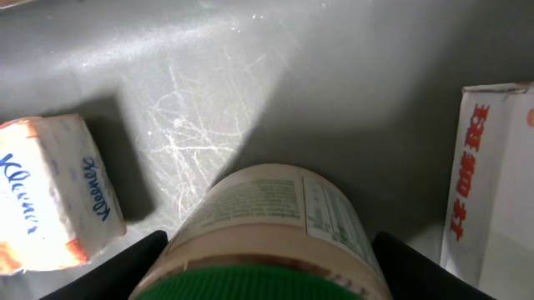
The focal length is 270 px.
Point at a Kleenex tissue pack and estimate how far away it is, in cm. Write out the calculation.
Location: (50, 192)
Endpoints: (54, 117), (64, 268)
Size in the image = √((64 - 54)² + (268 - 117)²) = 151 px
Real size ≈ 5.3 cm
Distance from the camera = focal length × real size / size in the image = 270 × 5.3 / 151 = 9.5 cm
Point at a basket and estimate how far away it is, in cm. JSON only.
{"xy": [376, 75], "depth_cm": 9.7}
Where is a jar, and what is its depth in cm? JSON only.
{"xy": [267, 207], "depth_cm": 7.2}
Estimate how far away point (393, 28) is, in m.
0.093
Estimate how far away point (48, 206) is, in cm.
8.7
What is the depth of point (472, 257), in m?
0.090
